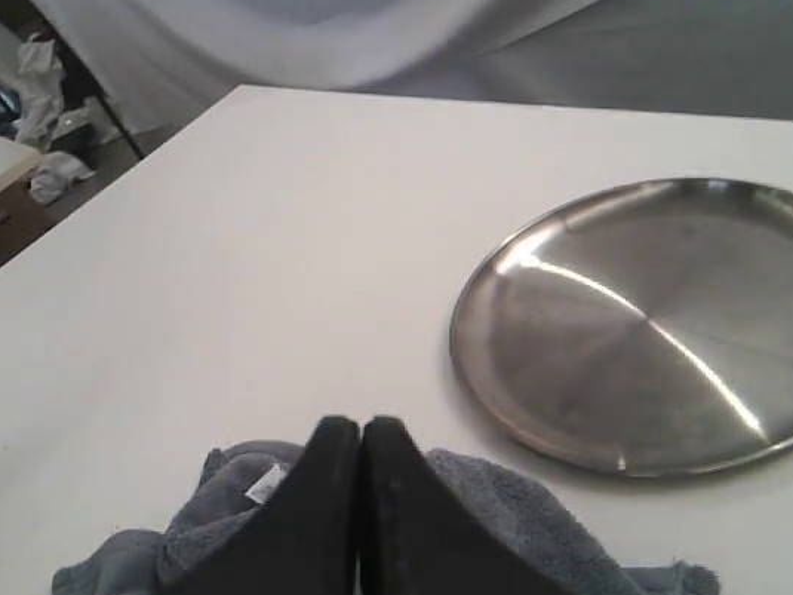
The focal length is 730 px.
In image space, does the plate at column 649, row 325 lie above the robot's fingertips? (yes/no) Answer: yes
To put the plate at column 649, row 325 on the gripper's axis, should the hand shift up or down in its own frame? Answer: down
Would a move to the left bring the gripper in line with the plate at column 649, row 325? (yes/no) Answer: no
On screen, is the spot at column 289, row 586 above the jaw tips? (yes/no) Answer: no
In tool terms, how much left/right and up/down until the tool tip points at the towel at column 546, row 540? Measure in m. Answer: right by 0.096, then down by 0.162
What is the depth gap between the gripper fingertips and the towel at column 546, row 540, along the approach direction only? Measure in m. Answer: 0.196
